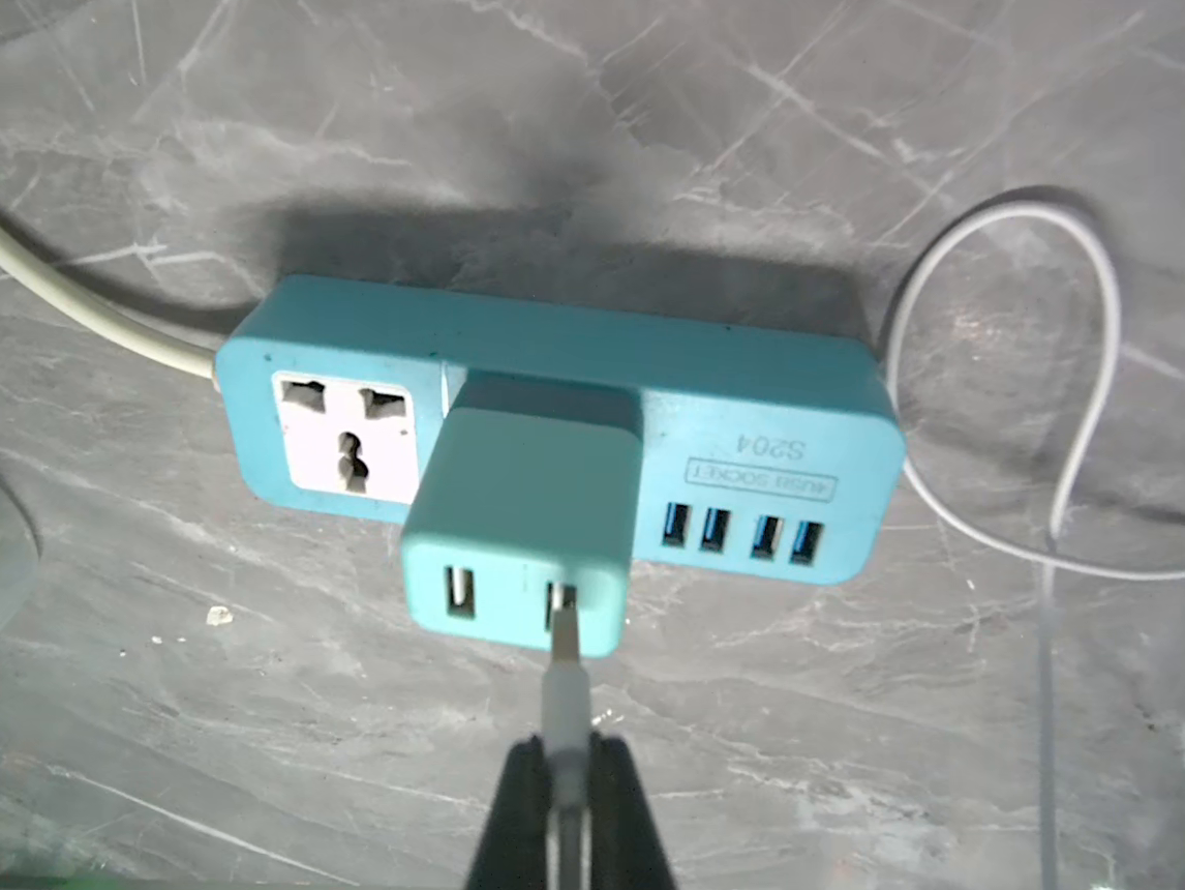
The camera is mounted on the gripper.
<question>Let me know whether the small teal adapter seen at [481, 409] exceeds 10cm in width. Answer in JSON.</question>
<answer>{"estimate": false}</answer>
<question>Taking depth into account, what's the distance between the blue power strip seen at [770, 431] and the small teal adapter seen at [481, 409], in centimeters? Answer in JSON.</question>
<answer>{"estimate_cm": 6.2}</answer>
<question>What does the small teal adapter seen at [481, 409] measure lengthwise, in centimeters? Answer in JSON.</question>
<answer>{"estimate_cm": 15.7}</answer>
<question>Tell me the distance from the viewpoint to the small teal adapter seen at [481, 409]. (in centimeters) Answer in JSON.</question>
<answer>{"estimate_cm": 14.3}</answer>
